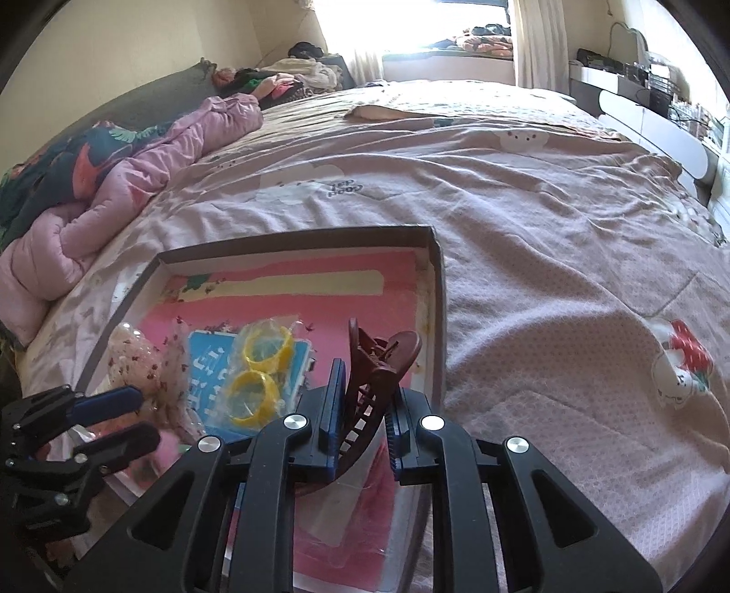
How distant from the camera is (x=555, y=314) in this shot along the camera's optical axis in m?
0.14

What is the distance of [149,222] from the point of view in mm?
429

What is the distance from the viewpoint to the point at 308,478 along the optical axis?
0.211 ft

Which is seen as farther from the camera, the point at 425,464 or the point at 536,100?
the point at 536,100

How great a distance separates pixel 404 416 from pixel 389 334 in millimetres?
99

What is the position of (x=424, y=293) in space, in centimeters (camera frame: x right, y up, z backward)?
(4.3, 0.4, -19.0)

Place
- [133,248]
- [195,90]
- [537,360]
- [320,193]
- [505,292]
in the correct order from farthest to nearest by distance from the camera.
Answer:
[195,90]
[133,248]
[320,193]
[505,292]
[537,360]

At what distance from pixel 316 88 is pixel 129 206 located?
5.794 ft

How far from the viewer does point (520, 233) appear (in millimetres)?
196

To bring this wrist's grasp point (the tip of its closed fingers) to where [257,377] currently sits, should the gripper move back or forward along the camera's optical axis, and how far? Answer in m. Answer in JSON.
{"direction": "forward", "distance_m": 0.021}

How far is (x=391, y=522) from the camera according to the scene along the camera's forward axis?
0.339 ft

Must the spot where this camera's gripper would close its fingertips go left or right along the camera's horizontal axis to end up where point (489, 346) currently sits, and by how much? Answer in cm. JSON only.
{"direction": "right", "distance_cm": 7.3}

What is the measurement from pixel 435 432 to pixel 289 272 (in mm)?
190

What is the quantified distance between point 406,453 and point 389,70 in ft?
9.27

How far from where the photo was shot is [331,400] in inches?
3.47

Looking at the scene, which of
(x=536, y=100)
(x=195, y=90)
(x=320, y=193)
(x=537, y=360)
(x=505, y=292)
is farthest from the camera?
(x=195, y=90)

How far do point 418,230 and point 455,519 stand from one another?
0.17 meters

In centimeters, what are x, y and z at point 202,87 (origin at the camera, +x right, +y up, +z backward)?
(-113.1, 150.8, -131.1)

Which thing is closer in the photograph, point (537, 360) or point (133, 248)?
point (537, 360)

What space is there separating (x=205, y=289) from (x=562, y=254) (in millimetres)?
326

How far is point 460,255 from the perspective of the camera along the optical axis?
8.41 inches

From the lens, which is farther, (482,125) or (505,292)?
(482,125)

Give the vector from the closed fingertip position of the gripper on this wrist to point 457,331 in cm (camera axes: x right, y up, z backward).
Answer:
(5.8, 1.7, -3.8)

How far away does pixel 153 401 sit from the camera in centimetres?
14.2

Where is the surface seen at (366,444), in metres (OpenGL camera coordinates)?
(0.002, -0.055, -0.096)

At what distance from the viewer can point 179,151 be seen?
69.8 centimetres

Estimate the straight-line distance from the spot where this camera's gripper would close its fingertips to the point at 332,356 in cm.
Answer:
4.9
